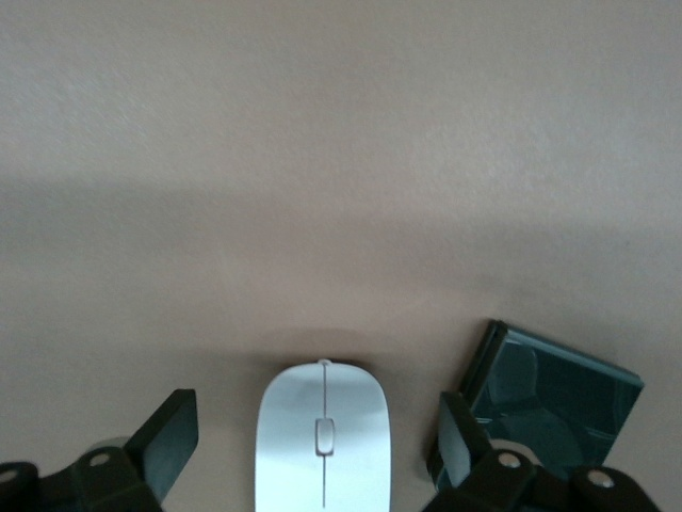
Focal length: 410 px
Input: How far off are the gripper fingertips from the mouse seen at <322, 437>? Tell me briefly.
Output: Around 1.1 cm to the mouse seen at <322, 437>.
